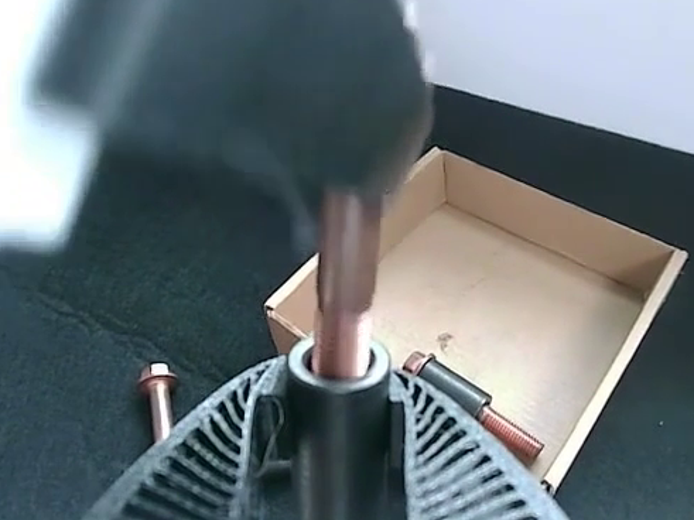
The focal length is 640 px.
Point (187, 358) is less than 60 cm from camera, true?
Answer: Yes
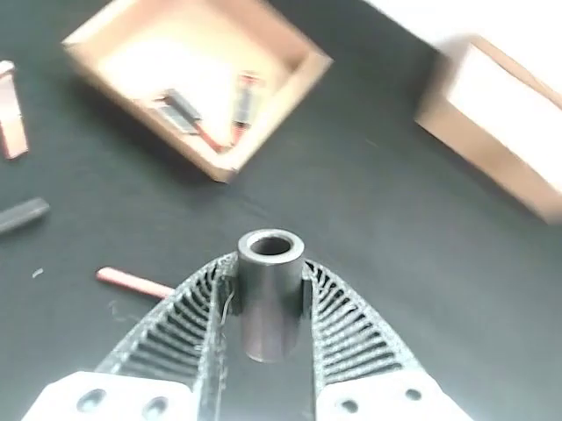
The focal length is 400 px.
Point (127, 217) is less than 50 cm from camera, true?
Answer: Yes
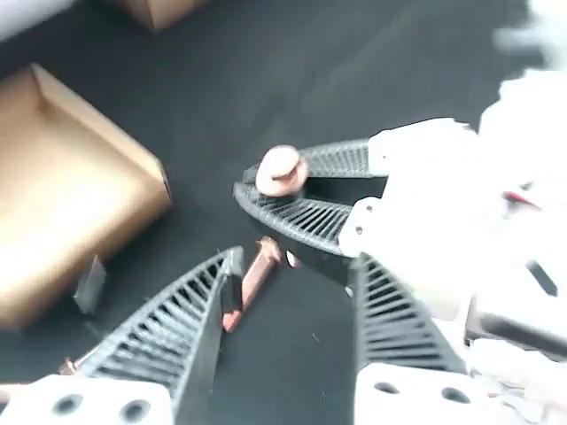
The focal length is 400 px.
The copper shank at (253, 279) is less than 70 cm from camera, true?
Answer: Yes
